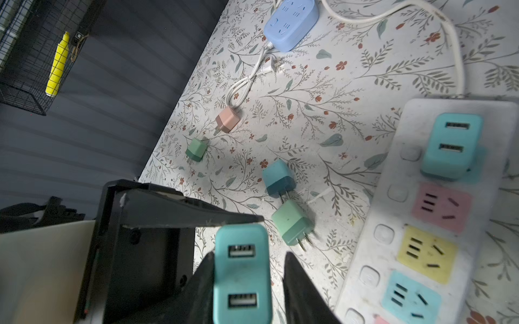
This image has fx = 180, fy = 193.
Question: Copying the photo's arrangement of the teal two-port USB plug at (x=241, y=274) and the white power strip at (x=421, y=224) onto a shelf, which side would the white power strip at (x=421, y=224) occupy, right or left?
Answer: Right

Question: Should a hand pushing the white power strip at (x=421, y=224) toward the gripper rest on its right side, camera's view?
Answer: Yes

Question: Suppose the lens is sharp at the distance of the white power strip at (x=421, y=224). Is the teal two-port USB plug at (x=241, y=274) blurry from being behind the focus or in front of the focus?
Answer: In front of the focus

